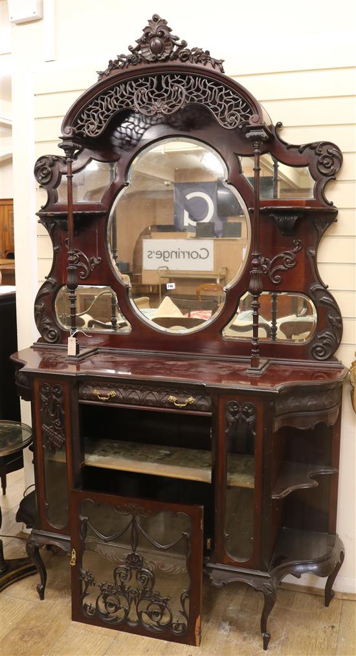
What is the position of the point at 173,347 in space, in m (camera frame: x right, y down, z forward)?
(-0.02, 0.10, 2.96)

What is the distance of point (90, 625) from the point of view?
2.70 meters

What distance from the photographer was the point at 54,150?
3.14m

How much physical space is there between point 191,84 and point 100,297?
1147 millimetres

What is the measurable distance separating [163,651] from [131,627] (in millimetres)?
185

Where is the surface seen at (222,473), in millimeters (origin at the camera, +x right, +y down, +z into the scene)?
(194, 628, 2527)

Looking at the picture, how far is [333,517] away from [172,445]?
872 millimetres

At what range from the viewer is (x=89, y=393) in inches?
105

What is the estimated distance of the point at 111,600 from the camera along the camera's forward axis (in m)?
2.68

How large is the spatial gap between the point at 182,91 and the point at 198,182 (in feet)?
1.40

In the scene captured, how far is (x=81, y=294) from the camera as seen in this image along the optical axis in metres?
3.13

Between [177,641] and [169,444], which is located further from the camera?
[169,444]

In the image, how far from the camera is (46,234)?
3.24m

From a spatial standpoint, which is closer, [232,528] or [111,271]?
[232,528]

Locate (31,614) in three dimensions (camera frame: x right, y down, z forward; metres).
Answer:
(-0.70, 1.36, 2.78)

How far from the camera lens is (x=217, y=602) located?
2.89m

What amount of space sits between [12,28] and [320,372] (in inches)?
96.4

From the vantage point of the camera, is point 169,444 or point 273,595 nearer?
point 273,595

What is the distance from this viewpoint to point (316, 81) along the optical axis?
2670 mm

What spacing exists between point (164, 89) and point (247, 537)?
2017 millimetres

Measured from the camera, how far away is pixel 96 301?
10.2ft
